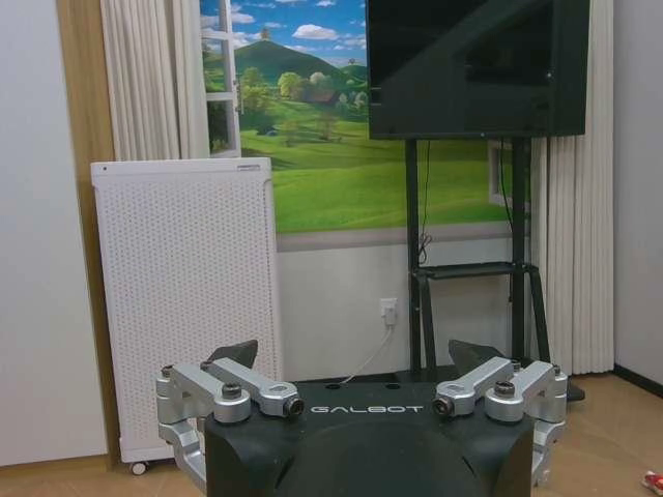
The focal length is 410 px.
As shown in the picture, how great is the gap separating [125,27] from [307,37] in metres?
0.733

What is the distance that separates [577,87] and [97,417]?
226.5cm

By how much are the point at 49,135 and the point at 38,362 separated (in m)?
0.744

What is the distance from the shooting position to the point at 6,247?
128.9cm

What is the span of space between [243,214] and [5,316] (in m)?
0.839

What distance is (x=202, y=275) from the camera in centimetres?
134.1

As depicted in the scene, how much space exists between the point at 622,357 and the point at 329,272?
4.846 feet

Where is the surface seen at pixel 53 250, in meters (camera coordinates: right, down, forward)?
(-0.908, -0.015, 1.306)

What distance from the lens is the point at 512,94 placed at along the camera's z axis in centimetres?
168.3

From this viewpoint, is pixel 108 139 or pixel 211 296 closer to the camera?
pixel 211 296

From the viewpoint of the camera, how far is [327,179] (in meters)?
1.881

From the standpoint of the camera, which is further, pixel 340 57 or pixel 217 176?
pixel 340 57

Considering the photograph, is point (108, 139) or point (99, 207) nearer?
point (99, 207)

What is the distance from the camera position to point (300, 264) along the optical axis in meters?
1.912

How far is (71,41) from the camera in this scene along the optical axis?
1.337 metres

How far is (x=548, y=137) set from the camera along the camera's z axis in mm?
1840

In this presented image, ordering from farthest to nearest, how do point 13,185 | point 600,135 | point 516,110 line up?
point 600,135
point 516,110
point 13,185

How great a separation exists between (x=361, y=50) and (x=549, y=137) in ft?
3.082

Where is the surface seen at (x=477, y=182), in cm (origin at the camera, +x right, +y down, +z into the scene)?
(69.1, -34.7, 196.7)

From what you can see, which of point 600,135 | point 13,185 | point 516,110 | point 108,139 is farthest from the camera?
point 600,135

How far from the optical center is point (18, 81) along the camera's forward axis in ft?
4.088

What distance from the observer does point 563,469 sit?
1.337 meters

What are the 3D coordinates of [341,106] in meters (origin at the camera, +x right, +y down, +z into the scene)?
(0.033, -0.676, 1.851)
